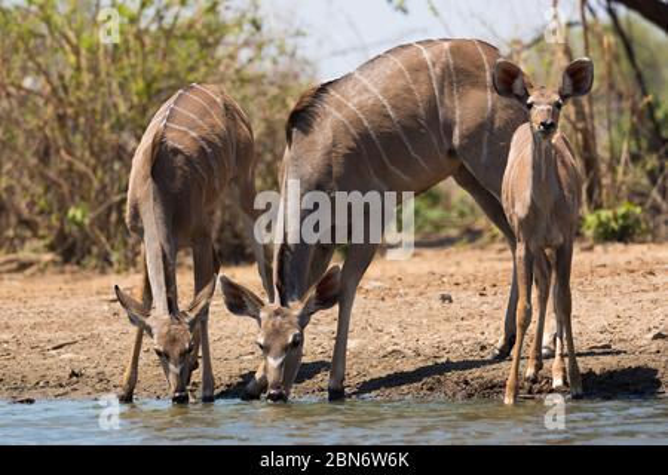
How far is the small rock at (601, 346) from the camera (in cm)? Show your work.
Edges: (588, 347), (612, 345)
Real size ≈ 12.5 cm
Size in the image = √((612 - 588)² + (347 - 345)²) = 24 px
Focal length ≈ 3070 px
Depth = focal length · real size / size in the image = 3070 · 12.5 / 24 = 1599.0 cm
